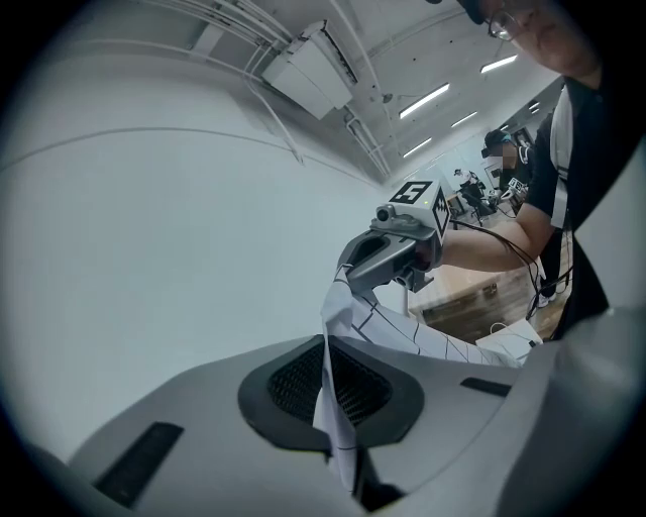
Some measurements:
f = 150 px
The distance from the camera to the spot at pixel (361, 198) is 65.0 inches.
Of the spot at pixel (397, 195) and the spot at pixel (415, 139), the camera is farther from the spot at pixel (415, 139).
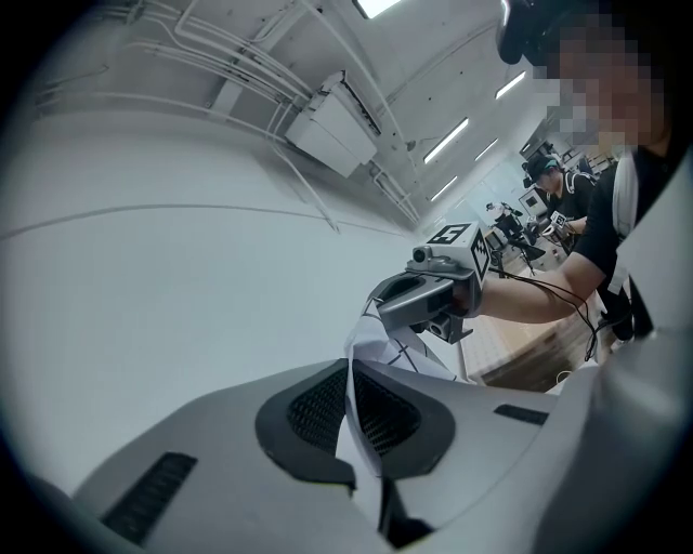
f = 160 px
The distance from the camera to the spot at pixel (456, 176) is 168.9 inches.
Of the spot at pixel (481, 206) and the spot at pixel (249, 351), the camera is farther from the spot at pixel (481, 206).
